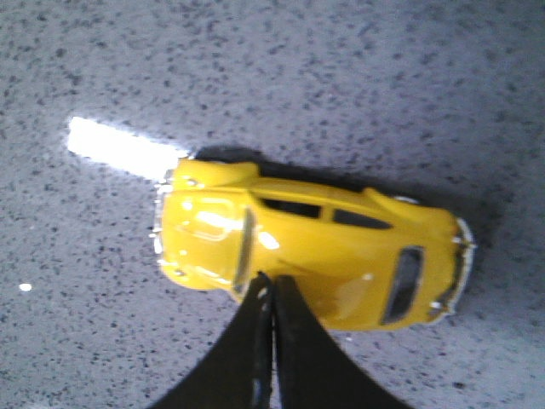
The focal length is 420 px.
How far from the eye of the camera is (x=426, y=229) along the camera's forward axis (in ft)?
0.421

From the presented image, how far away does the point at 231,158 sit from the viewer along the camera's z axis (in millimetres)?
161

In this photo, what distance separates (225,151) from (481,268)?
0.106 meters

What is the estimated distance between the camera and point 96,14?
15.7 cm

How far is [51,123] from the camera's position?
0.554ft

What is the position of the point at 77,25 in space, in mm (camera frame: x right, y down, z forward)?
(-75, -64, 159)

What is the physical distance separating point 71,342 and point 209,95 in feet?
0.426

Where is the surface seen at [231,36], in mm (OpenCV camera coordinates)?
(-16, -58, 152)

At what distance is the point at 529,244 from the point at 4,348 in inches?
9.10

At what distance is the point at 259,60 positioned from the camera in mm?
152

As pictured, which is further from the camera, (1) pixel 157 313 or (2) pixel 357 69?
(1) pixel 157 313

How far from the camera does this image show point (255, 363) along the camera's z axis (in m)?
0.075

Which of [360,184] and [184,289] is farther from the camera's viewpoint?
[184,289]

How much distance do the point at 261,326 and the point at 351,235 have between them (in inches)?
1.84

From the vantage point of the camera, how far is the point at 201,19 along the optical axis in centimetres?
15.2

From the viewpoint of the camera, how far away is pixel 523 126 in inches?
5.67

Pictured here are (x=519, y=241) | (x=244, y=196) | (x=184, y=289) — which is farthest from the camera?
(x=184, y=289)

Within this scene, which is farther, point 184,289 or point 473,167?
point 184,289

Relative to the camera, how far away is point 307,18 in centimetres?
14.7

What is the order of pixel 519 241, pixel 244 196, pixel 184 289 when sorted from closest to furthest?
1. pixel 244 196
2. pixel 519 241
3. pixel 184 289

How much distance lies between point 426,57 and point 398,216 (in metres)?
0.057

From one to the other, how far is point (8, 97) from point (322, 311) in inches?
5.86

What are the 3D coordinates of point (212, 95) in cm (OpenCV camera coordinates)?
(-2.4, -3.8, 15.7)
